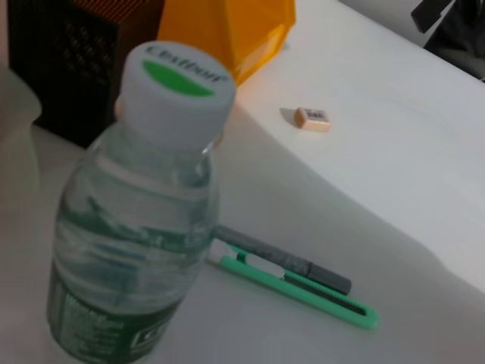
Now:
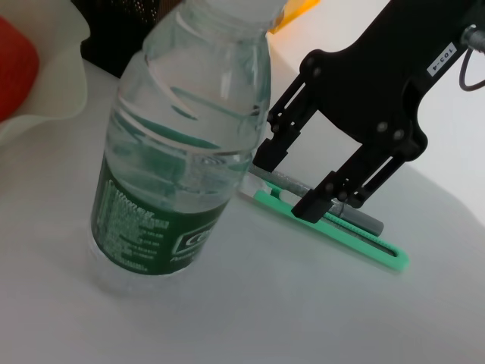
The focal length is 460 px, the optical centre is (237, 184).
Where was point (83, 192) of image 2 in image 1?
[43, 271]
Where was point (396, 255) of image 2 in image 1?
[365, 313]
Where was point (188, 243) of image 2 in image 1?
[147, 337]
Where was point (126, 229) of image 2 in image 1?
[80, 329]
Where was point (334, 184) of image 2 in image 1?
moved
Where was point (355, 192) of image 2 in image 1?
moved
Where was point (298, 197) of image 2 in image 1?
[265, 260]
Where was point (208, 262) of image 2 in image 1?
[174, 337]
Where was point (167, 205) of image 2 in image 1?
[120, 310]
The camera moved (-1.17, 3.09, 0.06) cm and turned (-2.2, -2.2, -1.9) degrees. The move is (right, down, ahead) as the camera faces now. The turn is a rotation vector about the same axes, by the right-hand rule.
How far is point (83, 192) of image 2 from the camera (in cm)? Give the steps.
Same point in image 1: (43, 271)
Lens distortion: small
Without the rotation = (43, 271) rotated by (2.2, 2.2, 1.9) degrees = (62, 246)
Shift in y = 246 - 192 = 54 px
Pixels from centre = 246 - 184 = 62 px
Depth = (focal length * move down - pixels from centre * move ahead) / shift = (460 * 3.09 - 62 * 0.06) / 54 = (1421.4 - 3.72) / 54 = 1417.68 / 54 = 26.3 cm
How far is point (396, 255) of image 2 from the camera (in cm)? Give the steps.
Same point in image 1: (365, 313)
Lens distortion: small
Without the rotation = (365, 313) rotated by (2.2, 2.2, 1.9) degrees = (379, 300)
Shift in y = 300 - 255 = 45 px
Pixels from centre = 300 - 184 = 116 px
Depth = (focal length * move down - pixels from centre * move ahead) / shift = (460 * 3.09 - 116 * 0.06) / 45 = (1421.4 - 6.96) / 45 = 1414.44 / 45 = 31.4 cm
